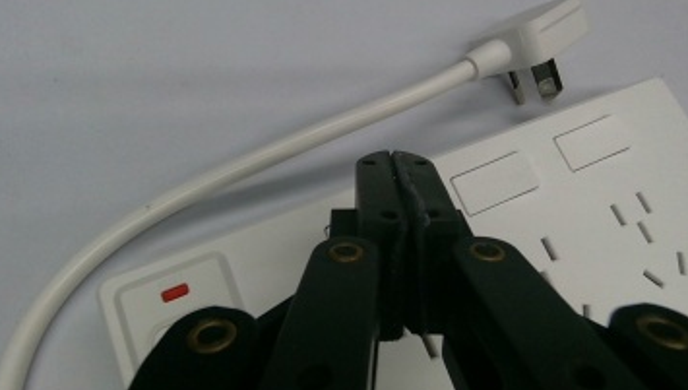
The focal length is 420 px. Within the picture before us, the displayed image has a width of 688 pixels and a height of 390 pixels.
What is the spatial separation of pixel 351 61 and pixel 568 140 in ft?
0.292

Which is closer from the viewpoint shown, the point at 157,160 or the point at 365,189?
the point at 365,189

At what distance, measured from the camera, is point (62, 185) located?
14.3 centimetres

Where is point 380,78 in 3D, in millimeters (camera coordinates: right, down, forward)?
(15, -48, 172)

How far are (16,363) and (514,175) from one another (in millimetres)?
161

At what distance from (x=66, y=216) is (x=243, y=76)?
77 mm

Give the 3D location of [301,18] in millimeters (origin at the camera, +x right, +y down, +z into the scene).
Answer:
(-18, -74, 175)

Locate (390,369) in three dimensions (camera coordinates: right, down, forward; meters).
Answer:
(0.013, 0.048, 0.116)

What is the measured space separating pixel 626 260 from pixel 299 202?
0.372 feet

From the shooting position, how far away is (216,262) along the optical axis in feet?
0.384

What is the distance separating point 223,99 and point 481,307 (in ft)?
0.423

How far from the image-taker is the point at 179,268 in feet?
0.379

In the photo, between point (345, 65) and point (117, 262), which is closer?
point (117, 262)

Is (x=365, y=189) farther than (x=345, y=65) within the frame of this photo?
No

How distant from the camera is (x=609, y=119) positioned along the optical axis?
0.152 meters

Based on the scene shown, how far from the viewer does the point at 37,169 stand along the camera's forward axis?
143 mm

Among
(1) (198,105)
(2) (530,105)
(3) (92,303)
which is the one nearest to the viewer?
(3) (92,303)

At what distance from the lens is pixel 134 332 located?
110 millimetres

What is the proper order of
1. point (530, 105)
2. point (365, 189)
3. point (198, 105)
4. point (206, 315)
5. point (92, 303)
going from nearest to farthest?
point (206, 315) → point (365, 189) → point (92, 303) → point (198, 105) → point (530, 105)

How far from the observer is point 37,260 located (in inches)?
5.33

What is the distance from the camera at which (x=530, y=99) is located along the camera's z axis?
178mm

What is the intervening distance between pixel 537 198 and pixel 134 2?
0.168 meters

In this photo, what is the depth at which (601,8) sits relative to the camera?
20.1 cm
